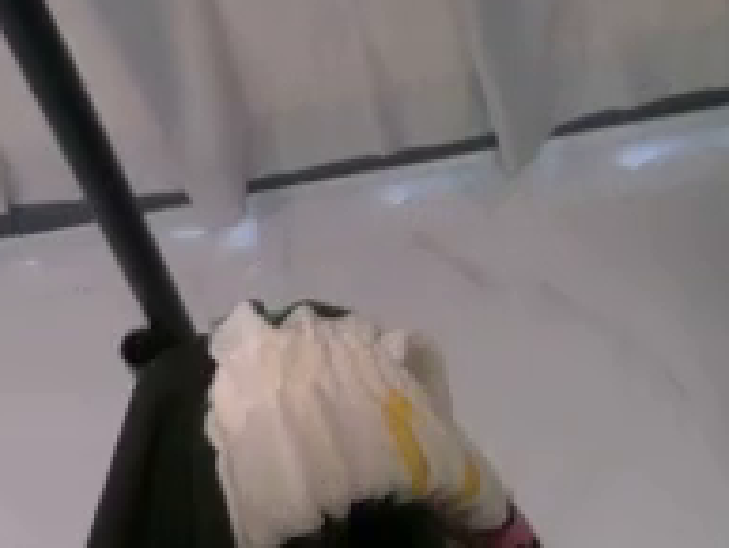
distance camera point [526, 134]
Roughly 158.2 cm.
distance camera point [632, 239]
Roughly 152.4 cm.
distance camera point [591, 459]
Roughly 135.5 cm.
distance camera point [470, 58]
Roughly 149.5 cm.
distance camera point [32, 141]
Roughly 159.6 cm.
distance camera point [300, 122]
Roughly 161.9 cm.
